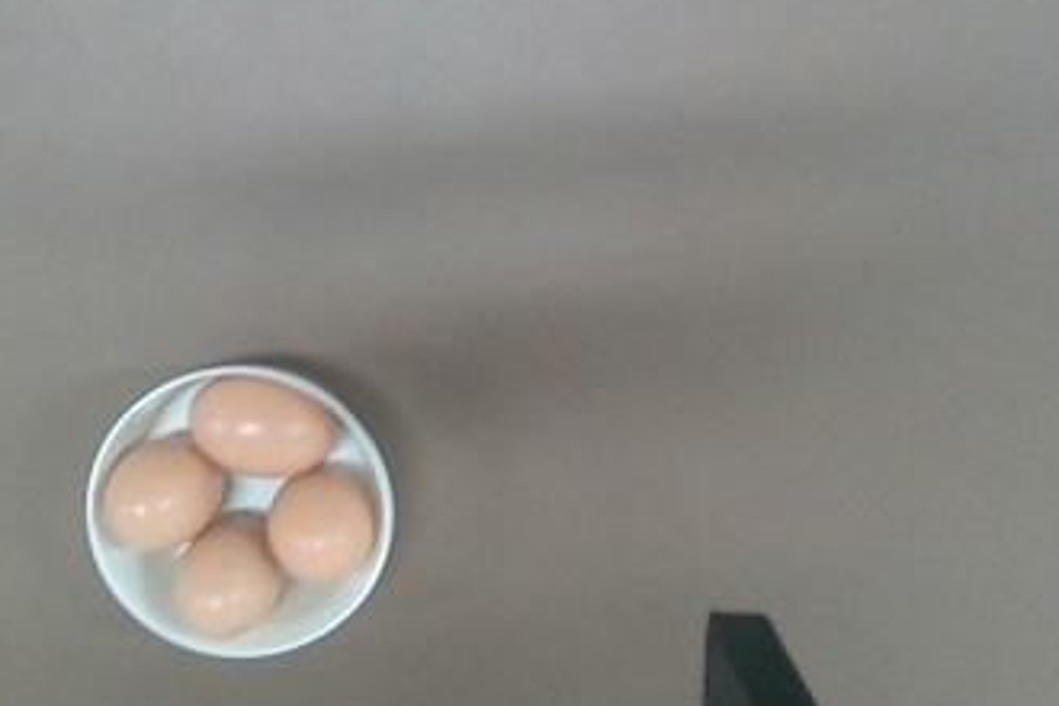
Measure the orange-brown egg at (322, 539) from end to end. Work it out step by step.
Real size ≈ 4.2 cm
Opposite edges: (322, 470), (322, 579)
Size in pixels = 579 − 470 = 109 px
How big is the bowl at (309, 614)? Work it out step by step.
Real size ≈ 11.9 cm
Opposite edges: (104, 579), (374, 444)
Size in pixels = √((374 − 104)² + (579 − 444)²) = 302 px
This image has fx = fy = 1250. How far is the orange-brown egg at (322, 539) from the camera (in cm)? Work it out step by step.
Depth = focal length × real size ÷ size in pixels = 1250 × 4.2 ÷ 109 = 48.2 cm
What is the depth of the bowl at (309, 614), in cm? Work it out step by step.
Depth = focal length × real size ÷ size in pixels = 1250 × 11.9 ÷ 302 = 49.3 cm
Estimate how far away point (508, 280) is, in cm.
51.8
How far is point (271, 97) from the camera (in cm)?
50.8
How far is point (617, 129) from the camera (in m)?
0.509
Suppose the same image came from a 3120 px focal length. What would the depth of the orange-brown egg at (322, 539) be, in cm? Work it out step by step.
Depth = focal length × real size ÷ size in pixels = 3120 × 4.2 ÷ 109 = 120.2 cm
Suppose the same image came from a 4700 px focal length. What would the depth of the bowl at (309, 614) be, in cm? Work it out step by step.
Depth = focal length × real size ÷ size in pixels = 4700 × 11.9 ÷ 302 = 185.2 cm
